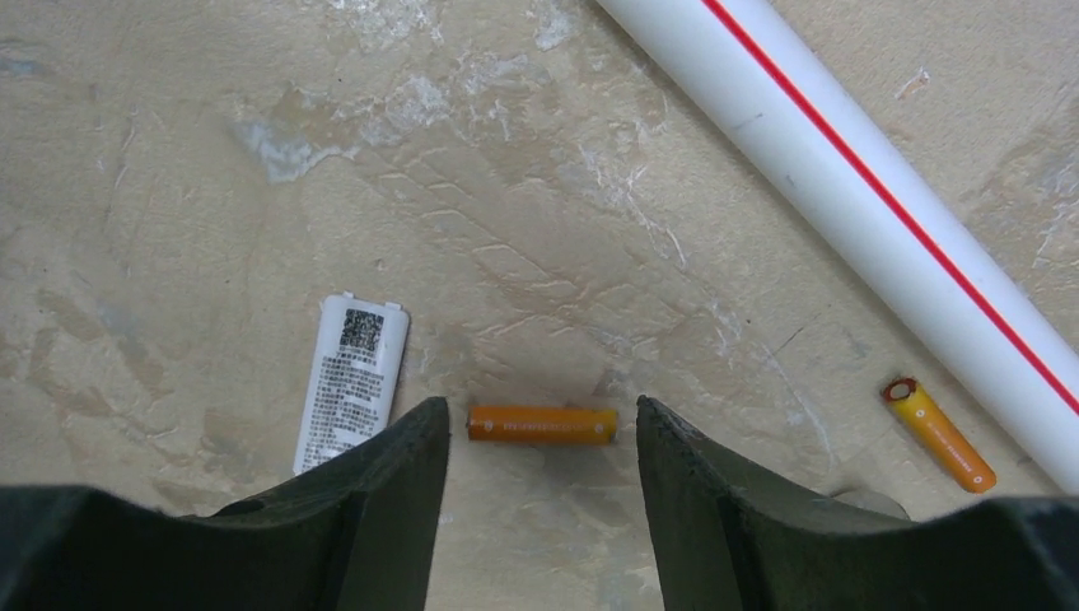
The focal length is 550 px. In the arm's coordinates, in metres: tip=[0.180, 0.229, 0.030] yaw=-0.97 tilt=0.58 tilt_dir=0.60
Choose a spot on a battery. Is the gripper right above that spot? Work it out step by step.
Battery: at (500, 423)
Spot straight below the gripper: (543, 390)
Offset right in the picture ≈ -0.012 m
Offset up in the picture ≈ -0.007 m
Picture right, in the arm's axes = (cos(yaw), sin(yaw)) = (cos(-0.97), sin(-0.97)) = (0.565, -0.825)
Picture up, in the arm's axes = (-sin(yaw), cos(yaw)) = (0.825, 0.565)
Move = offset right × picture right + offset up × picture up = -0.012 × (0.565, -0.825) + (-0.007) × (0.825, 0.565) = (-0.013, 0.006) m
Goal = tip + move = (0.180, 0.229) + (-0.013, 0.006) = (0.167, 0.235) m
Length of the move = √((-0.013)² + 0.006²) = 0.014 m
Lined up (within 0.02 m)? 0.014 < 0.02, so yes
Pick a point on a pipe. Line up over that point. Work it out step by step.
Pipe: at (724, 45)
Spot straight below the gripper: (543, 390)
Offset right in the picture ≈ 0.038 m
Offset up in the picture ≈ 0.088 m
Picture right, in the arm's axes = (cos(yaw), sin(yaw)) = (cos(-0.97), sin(-0.97)) = (0.565, -0.825)
Picture up, in the arm's axes = (-sin(yaw), cos(yaw)) = (0.825, 0.565)
Move = offset right × picture right + offset up × picture up = 0.038 × (0.565, -0.825) + 0.088 × (0.825, 0.565) = (0.094, 0.018) m
Goal = tip + move = (0.180, 0.229) + (0.094, 0.018) = (0.274, 0.247) m
Length of the move = √(0.094² + 0.018²) = 0.096 m
Lined up before moving (within 0.02 m)? 0.096 ≥ 0.02, so no
